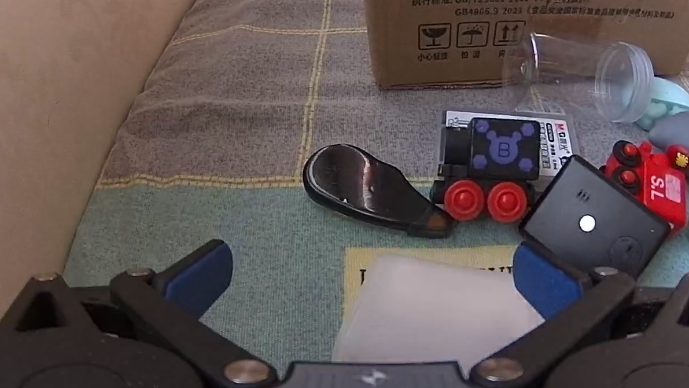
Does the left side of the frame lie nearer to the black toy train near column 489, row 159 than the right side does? no
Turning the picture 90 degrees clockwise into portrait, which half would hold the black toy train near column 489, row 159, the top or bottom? bottom
